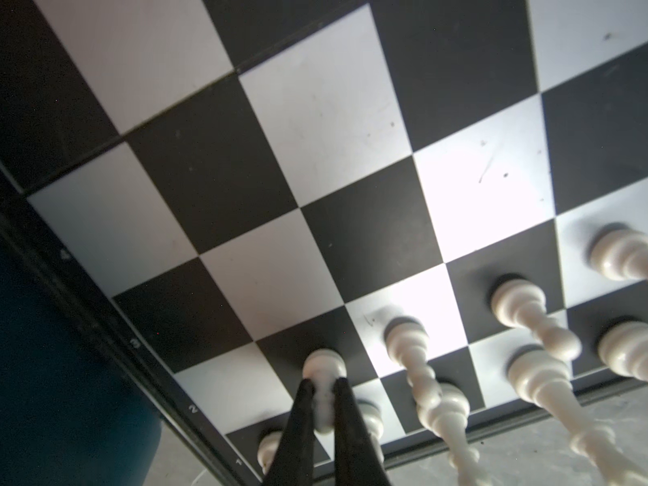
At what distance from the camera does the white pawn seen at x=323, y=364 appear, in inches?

3.8 in

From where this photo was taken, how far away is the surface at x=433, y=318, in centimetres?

9.7 cm

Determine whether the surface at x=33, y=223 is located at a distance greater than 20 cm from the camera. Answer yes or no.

no

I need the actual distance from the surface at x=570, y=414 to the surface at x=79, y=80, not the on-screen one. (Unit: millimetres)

170 mm

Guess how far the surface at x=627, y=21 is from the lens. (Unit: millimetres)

66 mm

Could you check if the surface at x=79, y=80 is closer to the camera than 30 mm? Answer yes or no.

no

